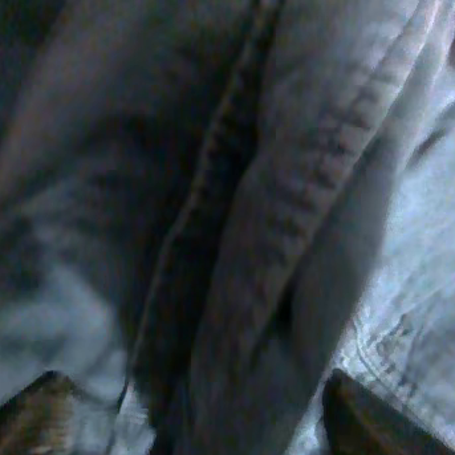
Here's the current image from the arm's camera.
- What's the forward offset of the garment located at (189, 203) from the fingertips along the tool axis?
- 5.6cm
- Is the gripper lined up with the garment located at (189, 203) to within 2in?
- yes
